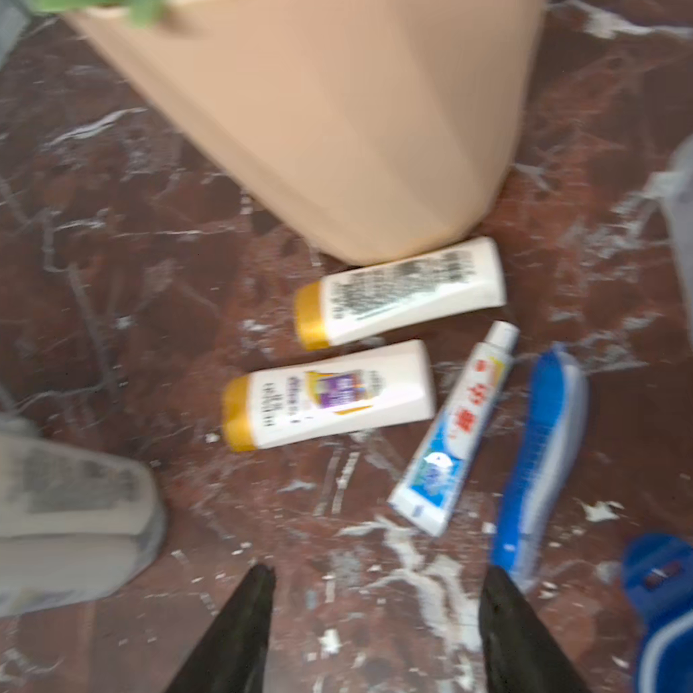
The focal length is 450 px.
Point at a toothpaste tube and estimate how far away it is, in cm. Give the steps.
Position in the image: (454, 430)
Endpoints: (413, 524), (497, 322)
Apparent span = √((497 - 413)² + (524 - 322)²) = 219 px
Physical span ≈ 10.6 cm
Distance = focal length · physical span / apparent span = 450 · 10.6 / 219 = 21.8 cm
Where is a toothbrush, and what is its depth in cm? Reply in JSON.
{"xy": [544, 450], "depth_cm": 21.1}
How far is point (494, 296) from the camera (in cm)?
24.2
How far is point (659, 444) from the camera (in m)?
0.212
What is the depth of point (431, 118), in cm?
17.3
